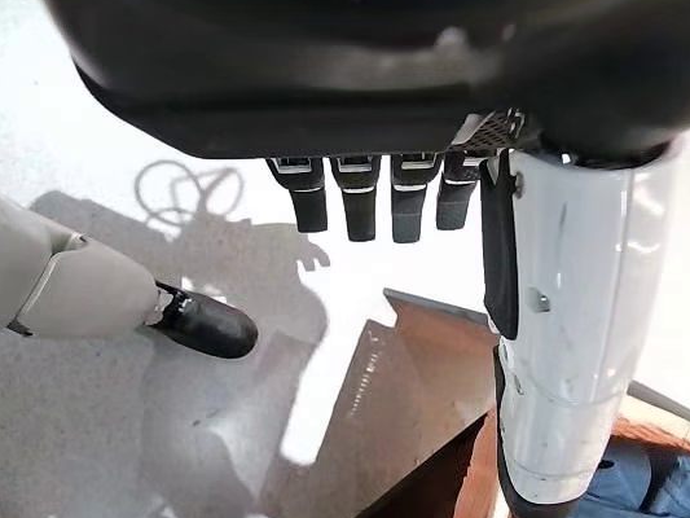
Judging by eye, the spot at pixel (114, 213) is 45.2 cm from the camera.
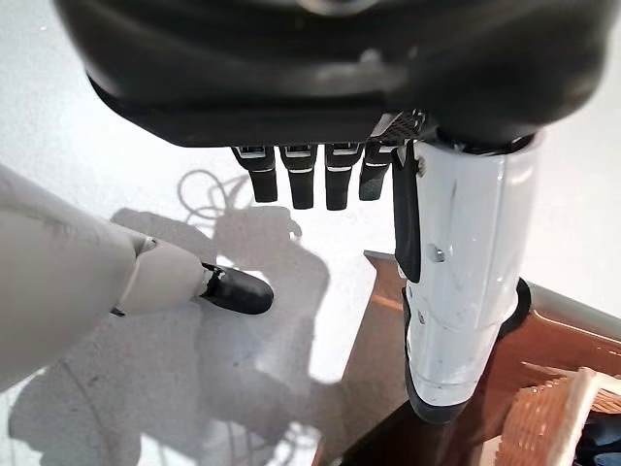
Judging by eye, the spot at pixel (285, 351) is 45.4 cm from the camera.
